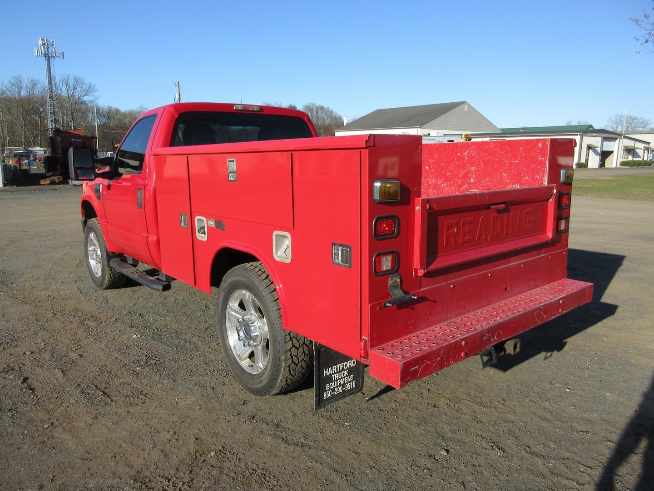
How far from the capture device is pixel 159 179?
4.48 metres

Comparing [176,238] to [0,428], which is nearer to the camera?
[0,428]

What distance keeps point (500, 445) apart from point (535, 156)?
2148 mm

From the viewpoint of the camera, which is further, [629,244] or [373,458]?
[629,244]

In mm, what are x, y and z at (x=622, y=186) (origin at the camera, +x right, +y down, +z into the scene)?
(14720, -2949, 24828)

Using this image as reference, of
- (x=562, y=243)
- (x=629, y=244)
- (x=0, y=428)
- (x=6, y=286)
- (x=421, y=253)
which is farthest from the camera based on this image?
(x=629, y=244)

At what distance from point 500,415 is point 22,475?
302 centimetres

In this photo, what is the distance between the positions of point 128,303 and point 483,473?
4.65m

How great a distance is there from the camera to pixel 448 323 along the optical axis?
317 cm

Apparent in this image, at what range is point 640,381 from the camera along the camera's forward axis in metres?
3.94

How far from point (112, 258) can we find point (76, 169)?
1316 millimetres

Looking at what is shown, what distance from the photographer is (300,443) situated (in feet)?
10.3

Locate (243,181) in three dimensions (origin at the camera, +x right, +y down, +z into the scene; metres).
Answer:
(-0.57, -0.43, 3.39)

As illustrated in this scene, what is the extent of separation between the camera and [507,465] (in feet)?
9.56

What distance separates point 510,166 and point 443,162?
0.63 meters

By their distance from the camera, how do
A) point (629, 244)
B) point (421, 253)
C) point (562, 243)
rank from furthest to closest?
point (629, 244) → point (562, 243) → point (421, 253)

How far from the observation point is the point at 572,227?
38.2 ft

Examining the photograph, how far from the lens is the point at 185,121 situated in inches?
190

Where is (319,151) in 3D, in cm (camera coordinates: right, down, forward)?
(-4, -51, 272)

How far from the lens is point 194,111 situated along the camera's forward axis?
4.89 m

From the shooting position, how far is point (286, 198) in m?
3.04

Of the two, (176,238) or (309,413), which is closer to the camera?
(309,413)

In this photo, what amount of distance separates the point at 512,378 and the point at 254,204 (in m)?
2.50
